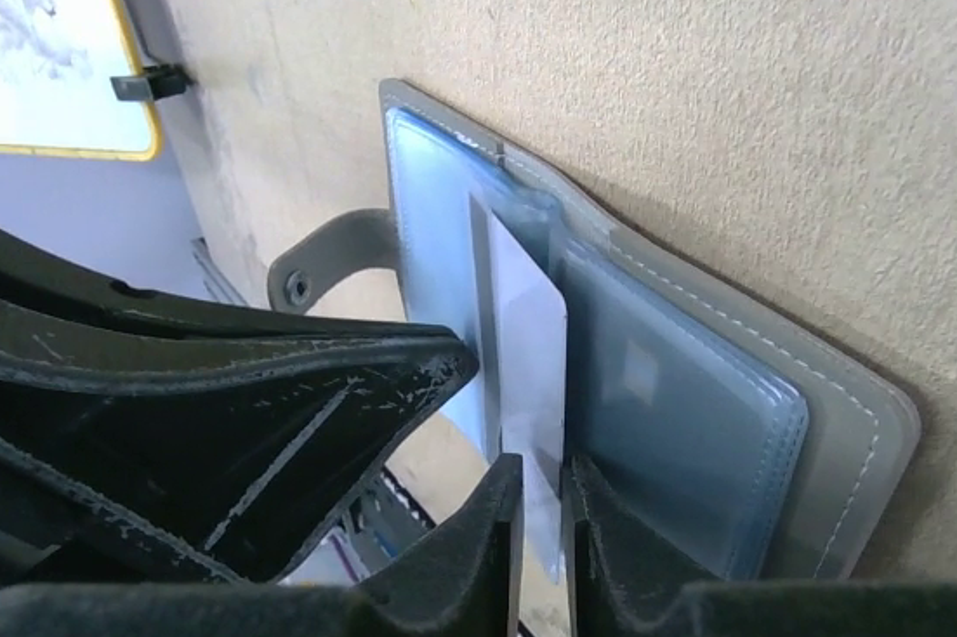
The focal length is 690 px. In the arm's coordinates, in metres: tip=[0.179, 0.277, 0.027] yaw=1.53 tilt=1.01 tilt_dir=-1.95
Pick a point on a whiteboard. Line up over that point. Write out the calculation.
Whiteboard: pixel (56, 32)
Spot straight below the gripper: (551, 461)
Error right in the picture ≈ -0.437 m
Error up in the picture ≈ 0.049 m
Picture right, in the arm's axes = (cos(yaw), sin(yaw)) = (cos(1.53), sin(1.53)) = (0.041, 0.999)
Picture up, in the arm's axes = (-sin(yaw), cos(yaw)) = (-0.999, 0.041)
Move = error right * picture right + error up * picture up = -0.437 * (0.041, 0.999) + 0.049 * (-0.999, 0.041) = (-0.067, -0.435) m
Goal = tip + move = (0.179, 0.277) + (-0.067, -0.435) = (0.112, -0.158) m
Distance to move = sqrt((-0.067)^2 + (-0.435)^2) = 0.440 m
Lined up before moving (within 0.02 m)? 0.440 >= 0.02, so no
